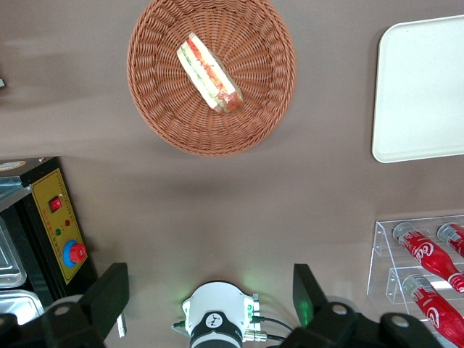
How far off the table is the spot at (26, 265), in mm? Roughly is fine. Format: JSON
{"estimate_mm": 132}

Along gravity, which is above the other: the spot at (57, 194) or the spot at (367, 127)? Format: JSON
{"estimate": "spot at (57, 194)"}

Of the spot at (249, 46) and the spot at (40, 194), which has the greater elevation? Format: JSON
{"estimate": "spot at (40, 194)"}

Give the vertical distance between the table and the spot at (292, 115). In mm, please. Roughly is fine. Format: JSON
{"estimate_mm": 0}

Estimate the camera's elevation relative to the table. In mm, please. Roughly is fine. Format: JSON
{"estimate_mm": 573}

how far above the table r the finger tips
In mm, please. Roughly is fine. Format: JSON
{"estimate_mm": 441}

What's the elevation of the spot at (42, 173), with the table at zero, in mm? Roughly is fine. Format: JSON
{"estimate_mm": 64}

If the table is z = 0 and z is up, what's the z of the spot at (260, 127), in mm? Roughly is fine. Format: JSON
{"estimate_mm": 45}

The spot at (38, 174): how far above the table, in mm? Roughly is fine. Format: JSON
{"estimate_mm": 76}

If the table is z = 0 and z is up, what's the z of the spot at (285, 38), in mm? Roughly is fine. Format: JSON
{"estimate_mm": 57}

